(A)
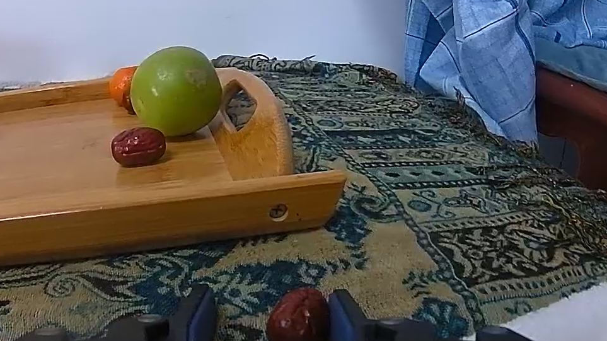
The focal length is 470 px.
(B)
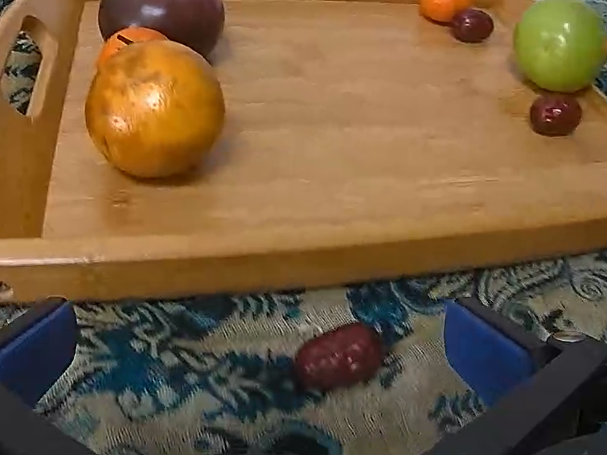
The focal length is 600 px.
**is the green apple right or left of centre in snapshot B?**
right

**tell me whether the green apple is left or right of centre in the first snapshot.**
left

